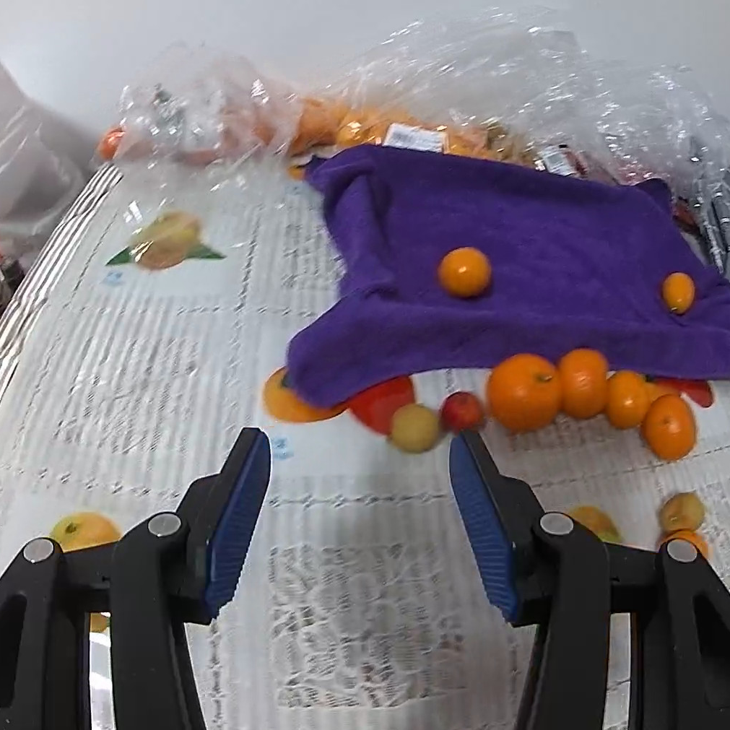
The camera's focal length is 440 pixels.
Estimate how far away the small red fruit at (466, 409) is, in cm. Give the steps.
Physical span ≈ 2.3 cm
Edges: (439, 414), (483, 407)
Span in pixels = √((483 − 439)² + (414 − 407)²) = 45 px
Depth = focal length × physical span / span in pixels = 440 × 2.3 / 45 = 22.5 cm
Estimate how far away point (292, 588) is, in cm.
16.3
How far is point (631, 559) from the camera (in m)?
0.07
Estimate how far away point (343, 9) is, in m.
0.41
